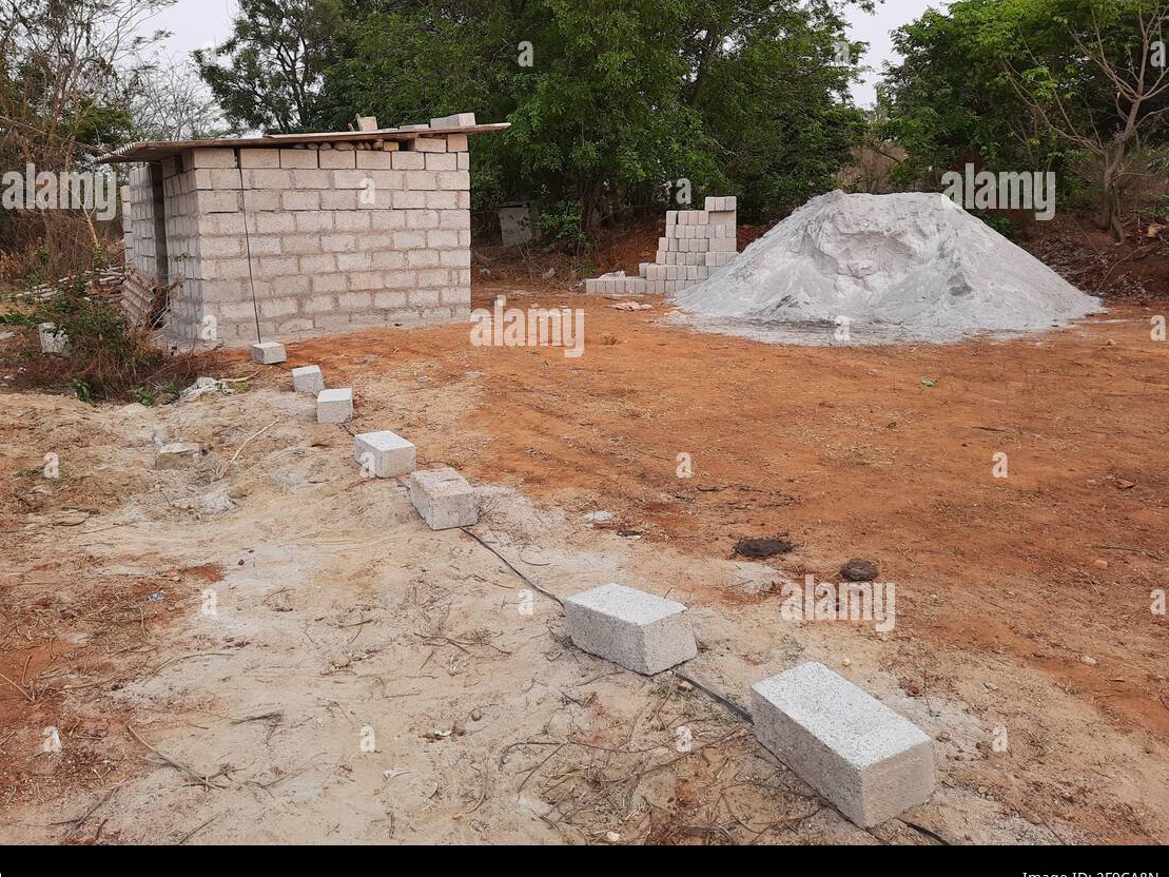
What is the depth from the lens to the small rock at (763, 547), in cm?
446.5
